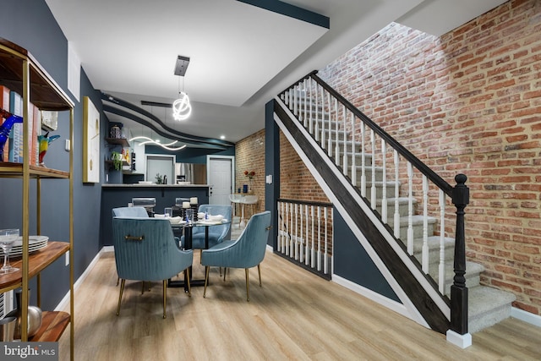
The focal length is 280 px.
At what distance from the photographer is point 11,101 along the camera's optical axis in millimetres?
1175

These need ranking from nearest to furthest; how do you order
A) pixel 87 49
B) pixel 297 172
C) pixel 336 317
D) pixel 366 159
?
pixel 336 317 → pixel 87 49 → pixel 366 159 → pixel 297 172

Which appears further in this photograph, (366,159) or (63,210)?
(366,159)

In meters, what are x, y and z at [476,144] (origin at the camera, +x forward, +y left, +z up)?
(2.73, -2.01, 0.35)

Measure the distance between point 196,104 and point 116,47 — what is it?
2527 mm

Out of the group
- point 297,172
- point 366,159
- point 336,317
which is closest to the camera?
point 336,317

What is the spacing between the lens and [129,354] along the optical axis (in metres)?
1.88

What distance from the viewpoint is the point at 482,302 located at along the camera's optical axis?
2332mm

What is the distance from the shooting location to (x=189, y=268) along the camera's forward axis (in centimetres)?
327

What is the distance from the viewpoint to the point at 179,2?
7.30 feet

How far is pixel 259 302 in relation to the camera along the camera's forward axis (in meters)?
2.77

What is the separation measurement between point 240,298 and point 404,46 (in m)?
3.56

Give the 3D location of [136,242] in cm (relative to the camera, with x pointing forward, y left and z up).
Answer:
(233, 111, -51)

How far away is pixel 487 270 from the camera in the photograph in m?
2.66

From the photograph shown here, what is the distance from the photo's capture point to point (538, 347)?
77.6 inches

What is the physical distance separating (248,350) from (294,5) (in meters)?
2.79

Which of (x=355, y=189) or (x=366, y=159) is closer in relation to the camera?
(x=355, y=189)

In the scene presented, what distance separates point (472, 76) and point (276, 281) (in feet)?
9.89

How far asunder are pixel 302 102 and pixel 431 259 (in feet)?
10.0

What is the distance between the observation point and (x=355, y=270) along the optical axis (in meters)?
3.04

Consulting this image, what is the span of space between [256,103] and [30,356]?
472cm

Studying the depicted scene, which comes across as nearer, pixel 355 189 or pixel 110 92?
pixel 355 189

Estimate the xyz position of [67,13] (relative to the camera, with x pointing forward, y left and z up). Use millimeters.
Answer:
(2332, 1690, 1391)
